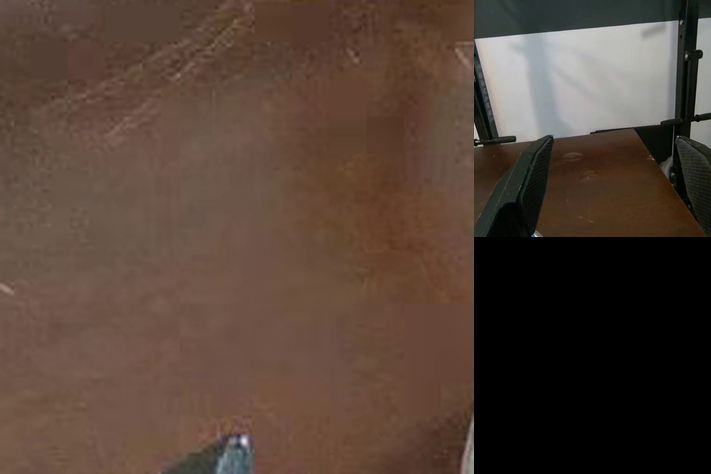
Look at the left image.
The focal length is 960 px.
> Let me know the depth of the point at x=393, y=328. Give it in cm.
26.8 centimetres.
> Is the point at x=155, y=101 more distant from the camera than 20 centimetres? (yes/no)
Yes.
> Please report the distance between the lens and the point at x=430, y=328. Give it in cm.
26.8 centimetres.
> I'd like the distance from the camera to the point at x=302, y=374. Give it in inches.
10.0 inches.
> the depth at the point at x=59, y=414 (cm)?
24.4 centimetres.
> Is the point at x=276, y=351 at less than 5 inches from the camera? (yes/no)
No.
